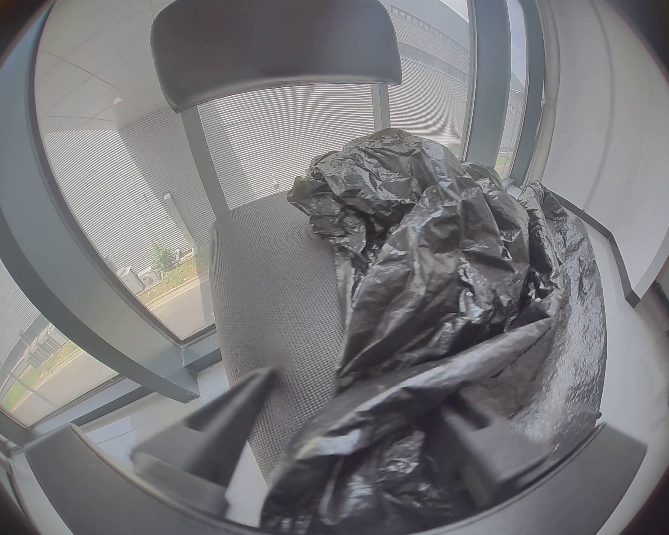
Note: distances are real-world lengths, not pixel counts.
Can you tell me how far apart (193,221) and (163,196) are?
0.088m

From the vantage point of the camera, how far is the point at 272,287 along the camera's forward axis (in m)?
0.128

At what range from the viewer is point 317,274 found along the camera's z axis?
13.5cm

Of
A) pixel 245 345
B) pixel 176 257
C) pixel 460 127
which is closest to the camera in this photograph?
pixel 245 345

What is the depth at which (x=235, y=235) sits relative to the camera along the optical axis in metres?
0.189

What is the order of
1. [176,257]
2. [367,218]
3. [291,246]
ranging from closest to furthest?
1. [367,218]
2. [291,246]
3. [176,257]

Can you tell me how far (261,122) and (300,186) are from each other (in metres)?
0.245

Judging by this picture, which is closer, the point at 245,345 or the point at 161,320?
the point at 245,345

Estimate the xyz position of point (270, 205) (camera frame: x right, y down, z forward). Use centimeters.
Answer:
(-8.3, -8.1, 23.8)

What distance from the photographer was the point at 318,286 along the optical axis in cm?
12.6

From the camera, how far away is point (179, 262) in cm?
38.3

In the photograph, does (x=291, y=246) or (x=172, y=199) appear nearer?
(x=291, y=246)

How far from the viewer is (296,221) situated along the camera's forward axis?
19.6 centimetres

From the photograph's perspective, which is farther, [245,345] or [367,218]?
[367,218]

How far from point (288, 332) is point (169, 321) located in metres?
0.562

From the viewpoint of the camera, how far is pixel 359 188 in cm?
13.0

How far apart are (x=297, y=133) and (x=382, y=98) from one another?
18.5 cm

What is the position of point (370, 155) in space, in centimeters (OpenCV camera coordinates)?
(2.9, -8.9, 14.1)

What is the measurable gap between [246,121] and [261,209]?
185mm

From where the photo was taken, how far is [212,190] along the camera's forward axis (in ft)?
0.808

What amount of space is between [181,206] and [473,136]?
3.918ft

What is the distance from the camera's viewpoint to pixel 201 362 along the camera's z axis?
18.22 inches

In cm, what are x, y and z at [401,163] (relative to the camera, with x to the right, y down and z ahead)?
(4.9, -7.7, 12.9)
